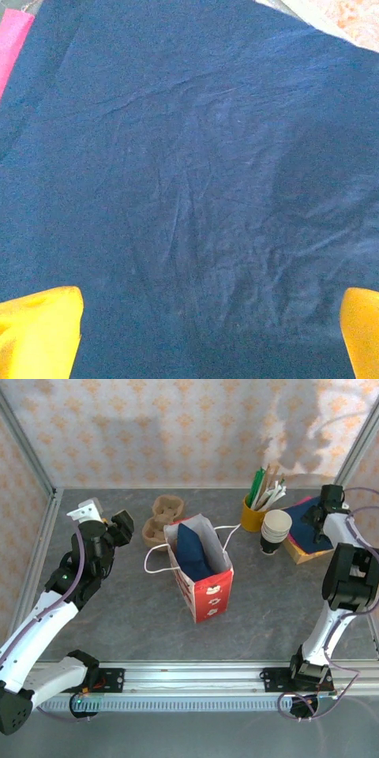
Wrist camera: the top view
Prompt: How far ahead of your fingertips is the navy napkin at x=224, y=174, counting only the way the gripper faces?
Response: 0.044 m

